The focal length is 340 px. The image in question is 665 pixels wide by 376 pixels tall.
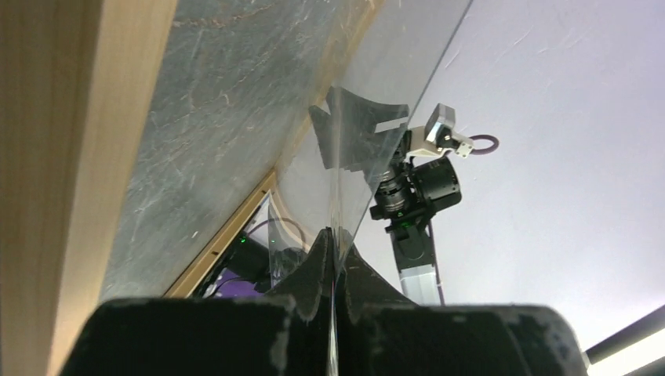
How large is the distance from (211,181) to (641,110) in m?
0.785

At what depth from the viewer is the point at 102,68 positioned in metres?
0.064

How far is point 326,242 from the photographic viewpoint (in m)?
0.118

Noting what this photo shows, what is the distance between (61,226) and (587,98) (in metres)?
0.795

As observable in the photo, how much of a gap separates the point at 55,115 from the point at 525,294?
998mm

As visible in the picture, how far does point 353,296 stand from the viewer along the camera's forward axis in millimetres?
74

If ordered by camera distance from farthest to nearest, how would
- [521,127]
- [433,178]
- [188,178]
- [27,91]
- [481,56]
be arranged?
[521,127], [481,56], [433,178], [188,178], [27,91]

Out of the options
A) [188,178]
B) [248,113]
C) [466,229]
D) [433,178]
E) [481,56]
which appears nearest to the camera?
[188,178]

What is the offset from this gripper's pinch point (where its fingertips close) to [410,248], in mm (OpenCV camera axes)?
(108, 69, 351)

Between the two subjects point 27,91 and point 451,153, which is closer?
point 27,91

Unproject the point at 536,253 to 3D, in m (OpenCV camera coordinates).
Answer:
(0.472, 0.152, 0.803)

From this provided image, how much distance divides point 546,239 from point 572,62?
392mm

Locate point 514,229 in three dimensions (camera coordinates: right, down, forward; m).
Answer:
(0.411, 0.094, 0.787)

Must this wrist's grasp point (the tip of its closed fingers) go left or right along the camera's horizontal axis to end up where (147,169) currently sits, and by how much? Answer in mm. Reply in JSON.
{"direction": "left", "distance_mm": 65}

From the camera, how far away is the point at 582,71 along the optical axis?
0.619 meters

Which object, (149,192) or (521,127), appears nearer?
(149,192)

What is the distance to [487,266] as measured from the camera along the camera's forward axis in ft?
2.770

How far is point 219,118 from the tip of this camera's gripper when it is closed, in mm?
75

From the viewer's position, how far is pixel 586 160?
2.261ft

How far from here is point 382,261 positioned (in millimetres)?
874

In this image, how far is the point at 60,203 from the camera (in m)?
0.080

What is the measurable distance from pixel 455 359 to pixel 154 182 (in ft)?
0.433

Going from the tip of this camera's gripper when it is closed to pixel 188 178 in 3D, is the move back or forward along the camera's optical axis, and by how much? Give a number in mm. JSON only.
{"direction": "forward", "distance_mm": 19}

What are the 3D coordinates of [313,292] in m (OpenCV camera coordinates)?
(-0.006, 0.023, 0.077)

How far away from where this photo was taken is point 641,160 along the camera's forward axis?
67.1 centimetres

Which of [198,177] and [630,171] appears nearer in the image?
[198,177]

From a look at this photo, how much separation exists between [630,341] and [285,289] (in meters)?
2.543
